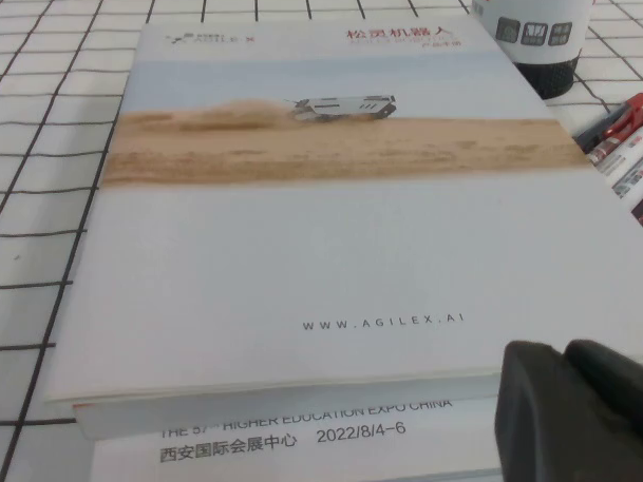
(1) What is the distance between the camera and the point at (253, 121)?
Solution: 308 millimeters
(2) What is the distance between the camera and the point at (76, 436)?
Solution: 245 millimeters
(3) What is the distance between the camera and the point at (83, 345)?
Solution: 201 millimeters
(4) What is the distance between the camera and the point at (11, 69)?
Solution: 493 millimeters
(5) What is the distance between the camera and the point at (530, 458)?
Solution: 97 millimeters
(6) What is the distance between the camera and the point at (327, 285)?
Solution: 223 millimeters
